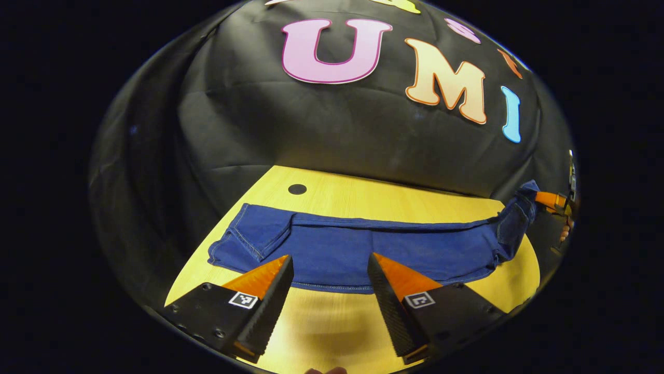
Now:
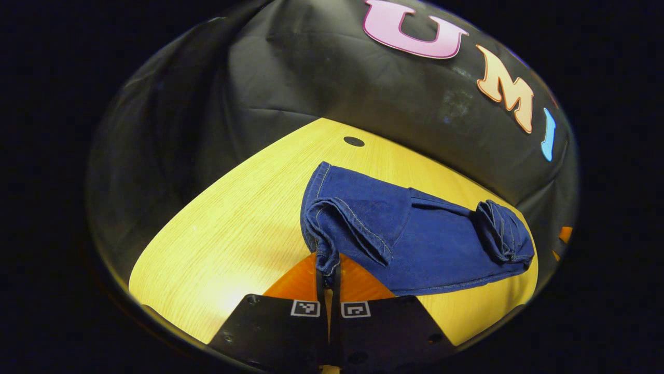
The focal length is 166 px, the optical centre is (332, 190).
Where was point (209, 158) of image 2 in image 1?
[194, 213]
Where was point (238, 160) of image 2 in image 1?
[218, 210]
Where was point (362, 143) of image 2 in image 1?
[305, 189]
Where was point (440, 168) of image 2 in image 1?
[387, 189]
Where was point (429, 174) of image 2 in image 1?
[371, 202]
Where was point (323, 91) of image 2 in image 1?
[266, 143]
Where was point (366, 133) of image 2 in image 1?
[313, 174]
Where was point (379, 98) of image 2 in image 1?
[313, 139]
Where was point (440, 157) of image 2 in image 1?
[387, 177]
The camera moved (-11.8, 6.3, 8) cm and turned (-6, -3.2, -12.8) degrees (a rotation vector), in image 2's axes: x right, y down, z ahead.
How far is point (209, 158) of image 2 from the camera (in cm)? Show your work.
In image 1: (194, 213)
Lens distortion: too large to triangulate
Estimated depth ≈ 51.9 cm
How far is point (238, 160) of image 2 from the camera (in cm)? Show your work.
In image 1: (218, 210)
Lens distortion: too large to triangulate
Estimated depth ≈ 61.1 cm
